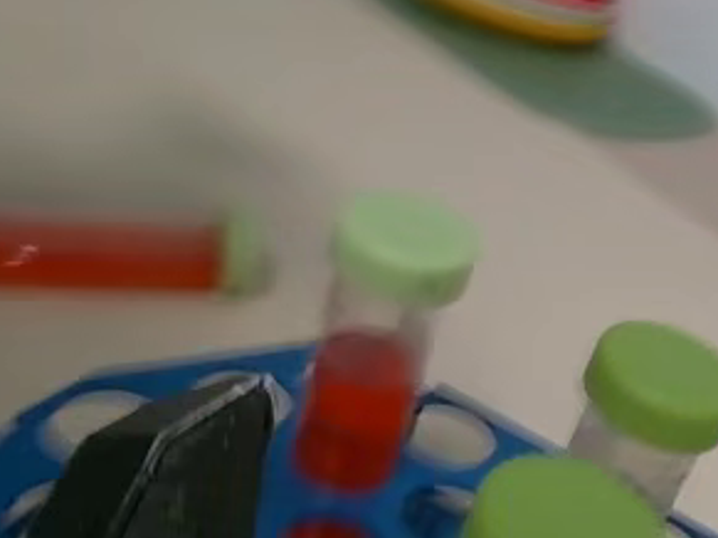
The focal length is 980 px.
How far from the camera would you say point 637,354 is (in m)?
0.211

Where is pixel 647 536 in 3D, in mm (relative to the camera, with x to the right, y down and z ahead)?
(48, 44, 155)

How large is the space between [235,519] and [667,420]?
13.0cm

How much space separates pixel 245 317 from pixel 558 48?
0.500 metres

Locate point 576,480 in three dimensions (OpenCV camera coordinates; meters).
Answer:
(0.038, 0.036, 0.164)

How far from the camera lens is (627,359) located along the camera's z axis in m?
0.209

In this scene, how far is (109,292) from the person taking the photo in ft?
1.247

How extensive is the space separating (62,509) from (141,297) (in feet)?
1.051

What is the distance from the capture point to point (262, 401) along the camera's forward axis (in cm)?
9.7

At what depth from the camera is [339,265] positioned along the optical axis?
0.762 ft

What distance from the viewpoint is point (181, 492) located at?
7.7cm

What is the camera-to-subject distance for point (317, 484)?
26.0 centimetres

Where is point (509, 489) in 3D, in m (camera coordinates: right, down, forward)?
(0.025, 0.037, 0.159)

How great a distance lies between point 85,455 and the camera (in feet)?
0.248

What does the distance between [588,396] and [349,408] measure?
0.208ft

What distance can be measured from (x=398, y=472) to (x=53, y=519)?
202 millimetres

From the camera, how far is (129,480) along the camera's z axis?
2.83 inches
